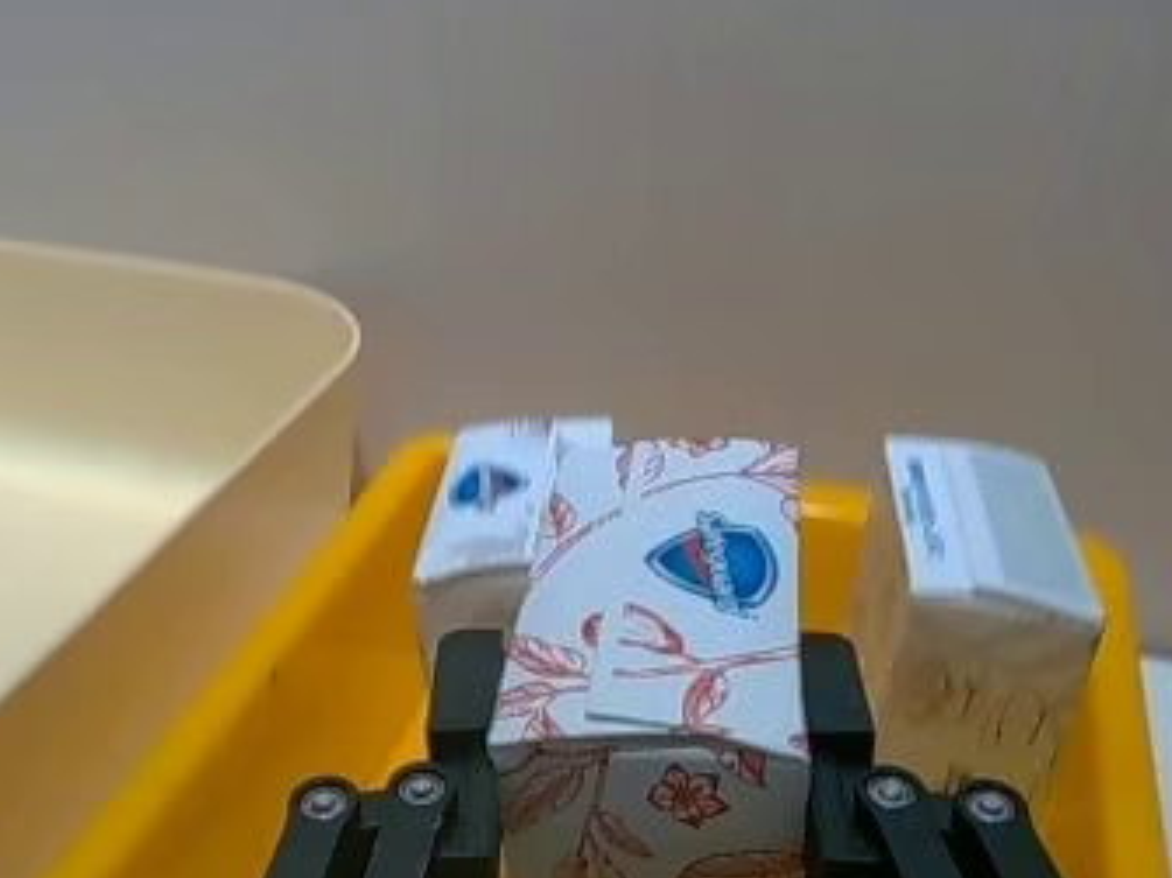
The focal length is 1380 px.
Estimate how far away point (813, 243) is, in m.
0.386
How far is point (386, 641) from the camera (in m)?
0.334
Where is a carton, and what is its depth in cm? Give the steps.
Pixel: (645, 743)
Endpoints: (497, 706), (798, 702)
Apparent span = √((798 − 497)² + (706 − 702)²) = 301 px
Physical span ≈ 3.3 cm
Depth = focal length × physical span / apparent span = 1380 × 3.3 / 301 = 15.1 cm
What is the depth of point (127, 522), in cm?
45.2
